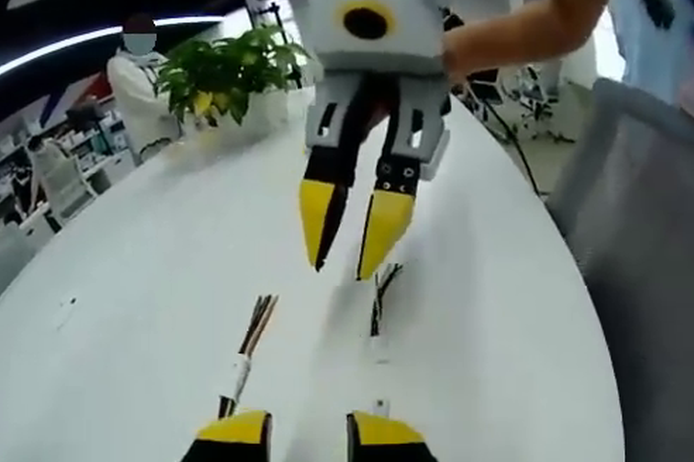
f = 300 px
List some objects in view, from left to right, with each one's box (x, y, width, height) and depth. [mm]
1. computer monitor: [66, 99, 37, 32]; 2895 mm
2. green potted plant: [157, 25, 152, 102]; 539 mm
3. cable with exposed wires: [219, 294, 59, 124]; 171 mm

